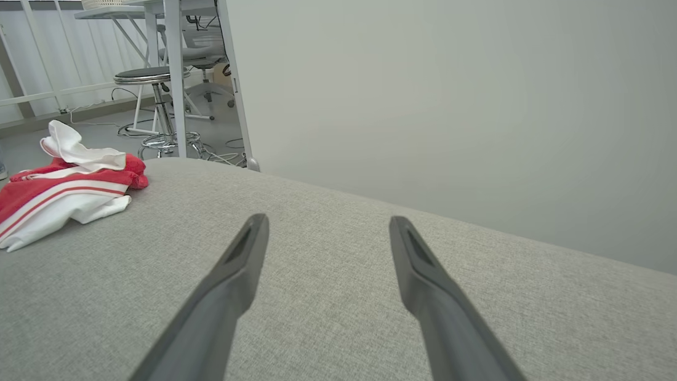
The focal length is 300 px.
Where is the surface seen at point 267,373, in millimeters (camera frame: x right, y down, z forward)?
(-41, 106, 170)

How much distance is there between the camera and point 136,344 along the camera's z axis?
186mm

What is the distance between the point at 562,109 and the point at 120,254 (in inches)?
21.43

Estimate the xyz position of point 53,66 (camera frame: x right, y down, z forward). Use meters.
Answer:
(-2.356, -1.028, 2.272)

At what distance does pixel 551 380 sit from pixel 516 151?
0.363 m

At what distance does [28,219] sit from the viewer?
0.944 ft

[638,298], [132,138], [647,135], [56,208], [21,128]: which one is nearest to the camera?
[638,298]

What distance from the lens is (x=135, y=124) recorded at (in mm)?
2006

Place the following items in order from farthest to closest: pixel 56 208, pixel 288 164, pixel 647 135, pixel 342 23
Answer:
pixel 288 164 → pixel 342 23 → pixel 647 135 → pixel 56 208

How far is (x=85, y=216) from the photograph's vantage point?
31.5cm

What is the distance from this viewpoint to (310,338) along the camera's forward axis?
0.190 meters

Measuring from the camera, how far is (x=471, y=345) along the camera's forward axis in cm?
6.3

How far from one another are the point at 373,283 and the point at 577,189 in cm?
37.2

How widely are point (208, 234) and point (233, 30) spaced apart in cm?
57.7

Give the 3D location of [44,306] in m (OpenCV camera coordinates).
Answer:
(-0.234, 0.093, 0.216)

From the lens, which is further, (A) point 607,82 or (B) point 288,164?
(B) point 288,164

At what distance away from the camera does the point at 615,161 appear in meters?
0.398

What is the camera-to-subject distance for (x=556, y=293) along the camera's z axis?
232 mm

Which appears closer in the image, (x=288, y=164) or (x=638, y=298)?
(x=638, y=298)

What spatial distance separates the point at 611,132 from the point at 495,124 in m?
0.134

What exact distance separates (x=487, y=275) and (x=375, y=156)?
38.1 centimetres

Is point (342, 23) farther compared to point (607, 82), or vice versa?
point (342, 23)

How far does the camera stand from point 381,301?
0.717 ft
